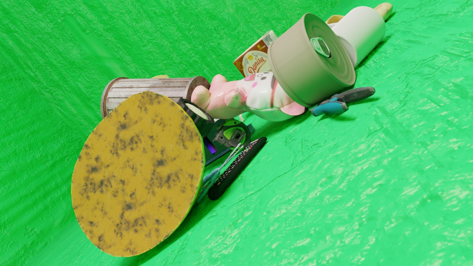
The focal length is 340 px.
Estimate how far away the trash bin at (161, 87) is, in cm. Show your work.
Edge pixels: (101, 99), (214, 121)
True span across the view ~ 23.9 cm
Span in pixels = sqrt((214 - 101)**2 + (121 - 99)**2) = 115 px
Distance from the camera = focal length * true span / span in pixels = 340 * 23.9 / 115 = 70.7 cm
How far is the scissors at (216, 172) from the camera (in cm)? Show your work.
Edge pixels: (242, 144), (195, 201)
True span across the view ~ 13.1 cm
Span in pixels = sqrt((242 - 195)**2 + (201 - 144)**2) = 74 px
Distance from the camera = focal length * true span / span in pixels = 340 * 13.1 / 74 = 60.2 cm
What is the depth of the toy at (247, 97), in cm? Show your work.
Edge pixels: (190, 100), (295, 101)
True span across the view ~ 19.0 cm
Span in pixels = sqrt((295 - 190)**2 + (101 - 100)**2) = 105 px
Distance from the camera = focal length * true span / span in pixels = 340 * 19.0 / 105 = 61.5 cm
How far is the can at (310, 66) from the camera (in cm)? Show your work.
Edge pixels: (305, 13), (350, 86)
True span across the view ~ 13.4 cm
Span in pixels = sqrt((350 - 305)**2 + (86 - 13)**2) = 86 px
Distance from the camera = focal length * true span / span in pixels = 340 * 13.4 / 86 = 53.0 cm
